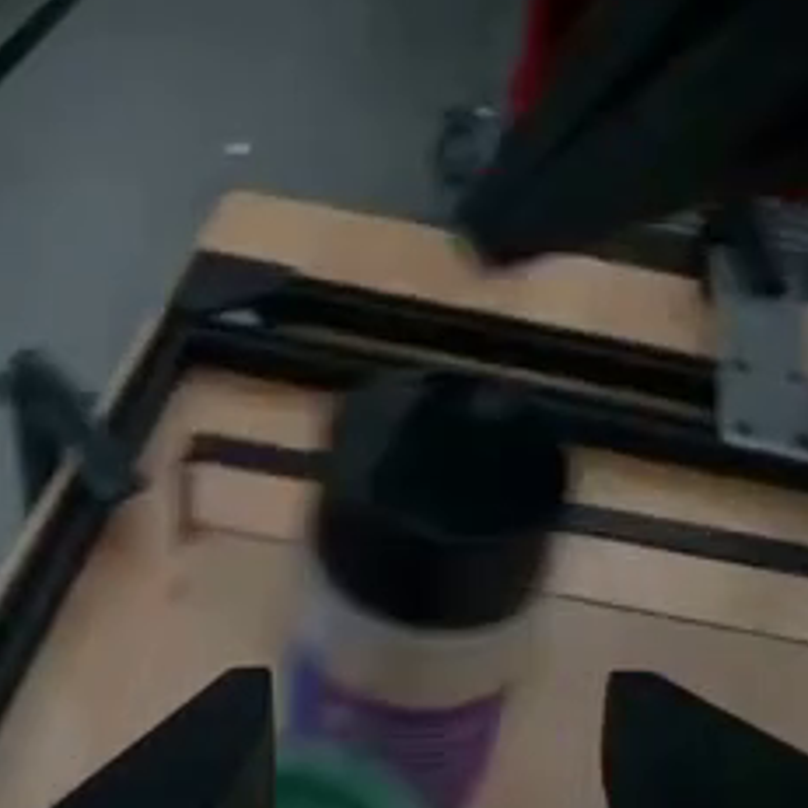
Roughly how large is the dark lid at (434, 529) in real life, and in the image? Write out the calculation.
Real span ≈ 4.6 cm
Opposite edges: (416, 622), (466, 375)
Apparent span = sqrt((466 - 416)^2 + (622 - 375)^2) = 252 px
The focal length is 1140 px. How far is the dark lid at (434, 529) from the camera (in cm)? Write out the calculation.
Depth = focal length * real span / apparent span = 1140 * 4.6 / 252 = 20.8 cm
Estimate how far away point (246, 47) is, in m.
2.751
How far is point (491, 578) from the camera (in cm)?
18.7
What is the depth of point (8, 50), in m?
2.661
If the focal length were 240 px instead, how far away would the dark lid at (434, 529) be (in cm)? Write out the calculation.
Depth = focal length * real span / apparent span = 240 * 4.6 / 252 = 4.4 cm
